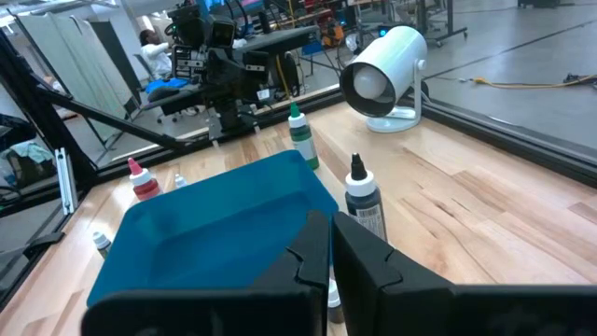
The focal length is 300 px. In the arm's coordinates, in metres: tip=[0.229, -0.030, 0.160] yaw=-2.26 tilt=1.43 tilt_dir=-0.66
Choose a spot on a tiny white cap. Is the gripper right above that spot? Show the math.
Tiny white cap: pixel (100, 239)
Spot straight below the gripper: below the picture
Error right in the picture ≈ -0.333 m
Error up in the picture ≈ 0.240 m
Picture right, in the arm's axes = (cos(yaw), sin(yaw)) = (cos(-2.26), sin(-2.26)) = (-0.636, -0.772)
Picture up, in the arm's axes = (-sin(yaw), cos(yaw)) = (0.772, -0.636)
Move = error right × picture right + error up × picture up = -0.333 × (-0.636, -0.772) + 0.240 × (0.772, -0.636) = (0.397, 0.104) m
Target = tip + move = (0.229, -0.030) + (0.397, 0.104) = (0.626, 0.074) m
Length of the move = √(0.397² + 0.104²) = 0.410 m
Lined up (within 0.02 m)? 0.410 ≥ 0.02, so no
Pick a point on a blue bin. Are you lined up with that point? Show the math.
Blue bin: pixel (203, 236)
Spot straight below the gripper: below the picture
Error right in the picture ≈ -0.189 m
Error up in the picture ≈ 0.248 m
Picture right, in the arm's axes = (cos(yaw), sin(yaw)) = (cos(-2.26), sin(-2.26)) = (-0.636, -0.772)
Picture up, in the arm's axes = (-sin(yaw), cos(yaw)) = (0.772, -0.636)
Move = error right × picture right + error up × picture up = -0.189 × (-0.636, -0.772) + 0.248 × (0.772, -0.636) = (0.312, -0.012) m
Target = tip + move = (0.229, -0.030) + (0.312, -0.012) = (0.541, -0.042) m
Length of the move = √(0.312² + (-0.012)²) = 0.312 m
Lined up (within 0.02 m)? 0.312 ≥ 0.02, so no
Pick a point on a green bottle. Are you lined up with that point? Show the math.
Green bottle: pixel (301, 135)
Spot straight below the gripper: below the picture
Error right in the picture ≈ -0.030 m
Error up in the picture ≈ 0.368 m
Picture right, in the arm's axes = (cos(yaw), sin(yaw)) = (cos(-2.26), sin(-2.26)) = (-0.636, -0.772)
Picture up, in the arm's axes = (-sin(yaw), cos(yaw)) = (0.772, -0.636)
Move = error right × picture right + error up × picture up = -0.030 × (-0.636, -0.772) + 0.368 × (0.772, -0.636) = (0.303, -0.211) m
Target = tip + move = (0.229, -0.030) + (0.303, -0.211) = (0.532, -0.241) m
Length of the move = √(0.303² + (-0.211)²) = 0.369 m
Lined up (within 0.02 m)? 0.369 ≥ 0.02, so no
